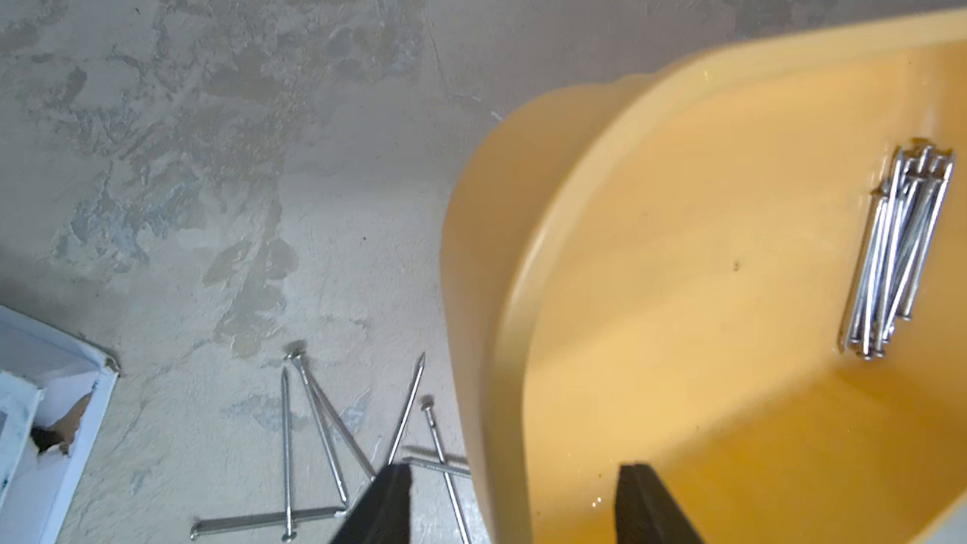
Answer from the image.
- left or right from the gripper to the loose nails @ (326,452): Left.
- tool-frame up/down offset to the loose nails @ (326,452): Down: 120 millimetres.
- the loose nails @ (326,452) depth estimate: 242 millimetres.
